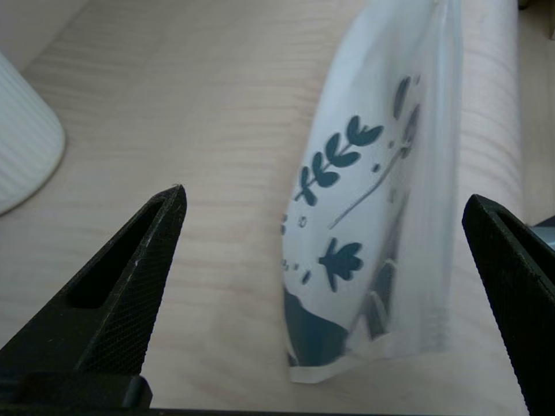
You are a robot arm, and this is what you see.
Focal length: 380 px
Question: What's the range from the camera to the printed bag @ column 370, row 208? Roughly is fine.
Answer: 18 cm

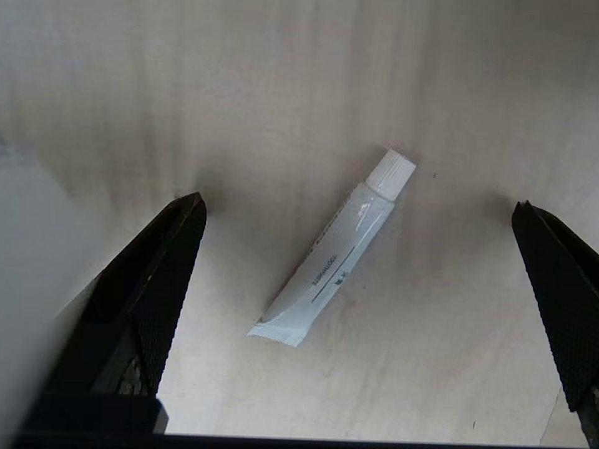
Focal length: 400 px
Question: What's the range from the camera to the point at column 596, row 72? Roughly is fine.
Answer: 11 cm

